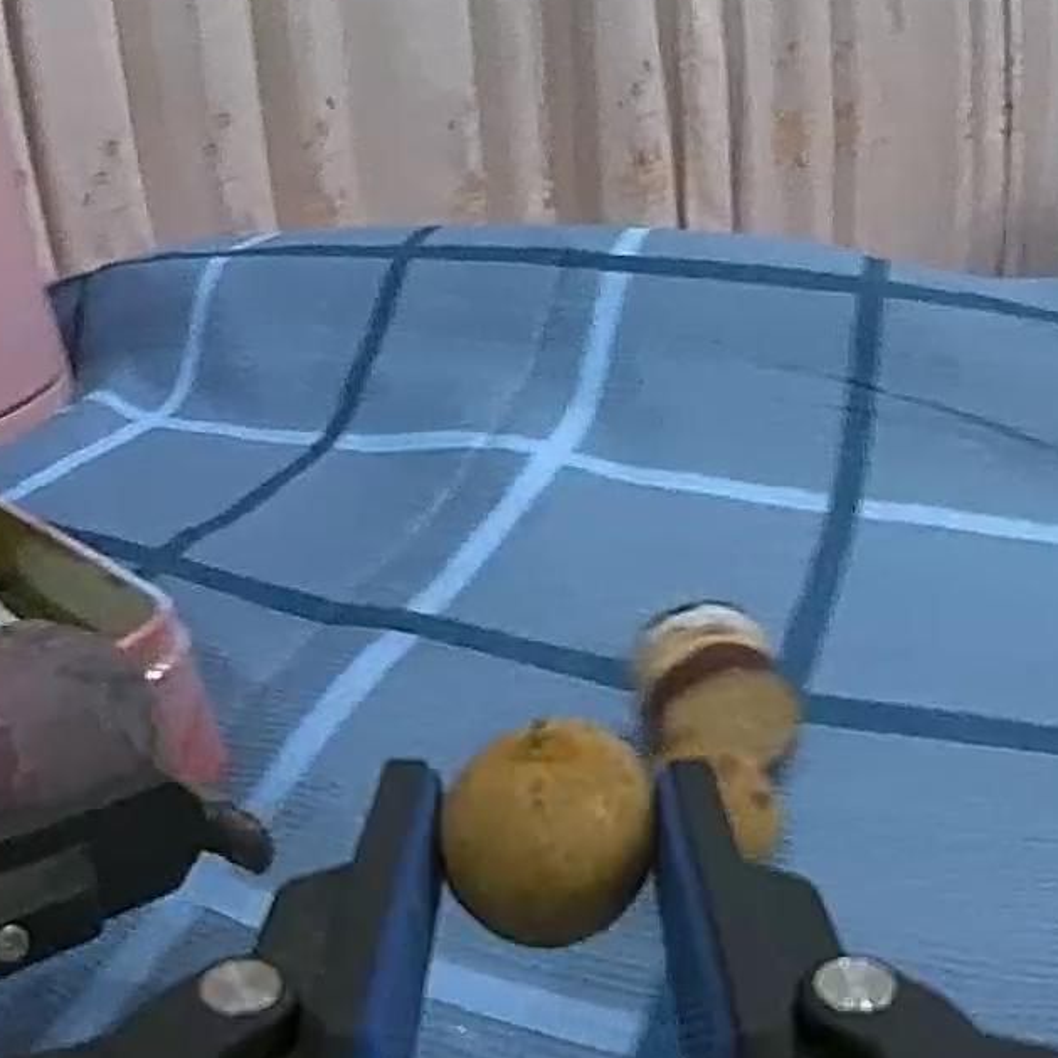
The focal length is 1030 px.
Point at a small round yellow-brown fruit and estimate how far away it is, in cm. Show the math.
Location: (545, 836)
Edge pixels: (546, 720), (546, 946)
Apparent span = 946 - 720 = 226 px
Physical span ~ 2.5 cm
Depth = focal length * physical span / apparent span = 1030 * 2.5 / 226 = 11.4 cm
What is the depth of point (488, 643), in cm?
28.2
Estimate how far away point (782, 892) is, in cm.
9.1
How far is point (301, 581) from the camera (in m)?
0.32
